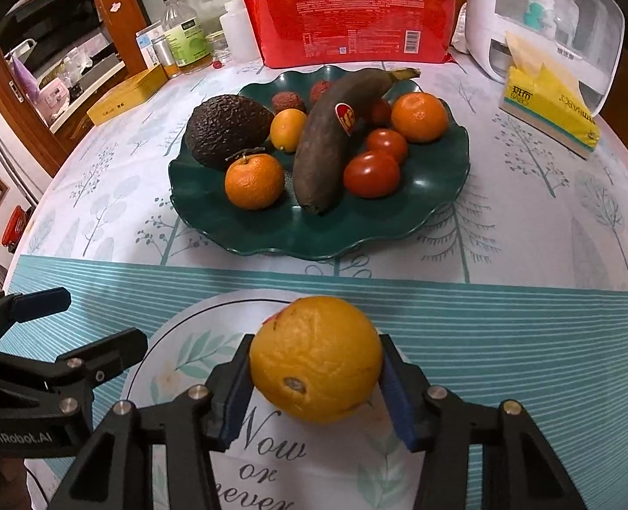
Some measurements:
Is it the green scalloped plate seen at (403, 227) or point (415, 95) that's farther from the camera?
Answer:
It's point (415, 95).
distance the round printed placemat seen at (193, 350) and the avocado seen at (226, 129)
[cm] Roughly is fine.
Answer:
15cm
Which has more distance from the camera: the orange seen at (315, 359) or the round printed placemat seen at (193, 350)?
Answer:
That's the round printed placemat.
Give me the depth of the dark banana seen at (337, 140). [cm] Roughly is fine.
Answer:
It's 16cm away.
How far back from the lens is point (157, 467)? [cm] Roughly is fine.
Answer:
11cm, roughly.
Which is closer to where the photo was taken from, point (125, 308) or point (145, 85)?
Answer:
Pretty sure it's point (125, 308).
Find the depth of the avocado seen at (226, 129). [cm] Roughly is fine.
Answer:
Roughly 17cm from the viewpoint.
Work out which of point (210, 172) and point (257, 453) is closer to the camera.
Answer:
Point (257, 453) is closest.
